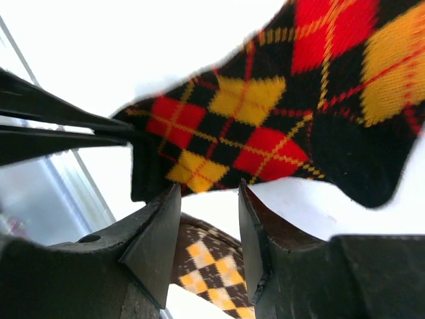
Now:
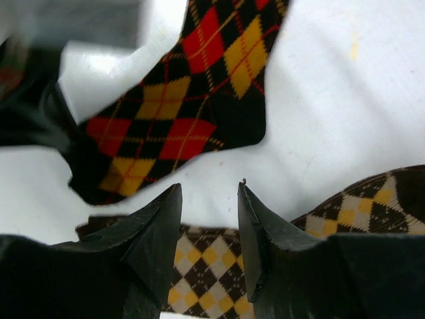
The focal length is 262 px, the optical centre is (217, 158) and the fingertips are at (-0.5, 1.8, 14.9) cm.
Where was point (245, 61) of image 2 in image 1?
[407, 65]
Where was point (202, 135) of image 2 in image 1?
[294, 159]
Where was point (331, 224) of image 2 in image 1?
out of view
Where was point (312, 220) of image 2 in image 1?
out of view
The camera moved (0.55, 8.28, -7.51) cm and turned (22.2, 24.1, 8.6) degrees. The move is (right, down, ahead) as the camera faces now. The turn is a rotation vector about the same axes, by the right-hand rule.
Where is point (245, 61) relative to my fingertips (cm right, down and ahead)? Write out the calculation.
Same point in image 1: (407, 65)
Lens distortion: small
Without the rotation = (407, 65) rotated by (-22.2, -24.1, -8.6) degrees = (260, 163)
Disparity in y = 163 - 61 = 102 px
Pixels from centre = 163 - 158 = 5 px
Depth = (focal length * move down - pixels from centre * move ahead) / disparity = (262 * 8.28 - 5 * (-7.51)) / 102 = (2169.36 - (-37.55)) / 102 = 2206.91 / 102 = 21.6 cm
Right of the camera = (x - centre x) * depth / focal length = (245 - 217) * 21.6 / 262 = 2.3 cm
Down from the camera = (y - centre y) * depth / focal length = (61 - 158) * 21.6 / 262 = -8.0 cm
From the fingertips = (right, down, depth) - fingertips = (2.3, -8.0, 21.6) - (-0.5, 1.8, 14.9) = (2.8, -9.8, 6.7) cm
If I closed now, would that point be between the fingertips? no
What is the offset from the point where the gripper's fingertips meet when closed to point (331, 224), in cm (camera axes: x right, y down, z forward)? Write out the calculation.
Same point in image 1: out of view, so can't triangulate
Estimated depth ≈ 19.8 cm
Right of the camera = (x - centre x) * depth / focal length = (331 - 217) * 19.8 / 262 = 8.6 cm
Down from the camera = (y - centre y) * depth / focal length = (224 - 158) * 19.8 / 262 = 5.0 cm
From the fingertips = (right, down, depth) - fingertips = (8.6, 5.0, 19.8) - (-0.5, 1.8, 14.9) = (9.1, 3.2, 4.9) cm
If I closed now, would that point be between the fingertips? no
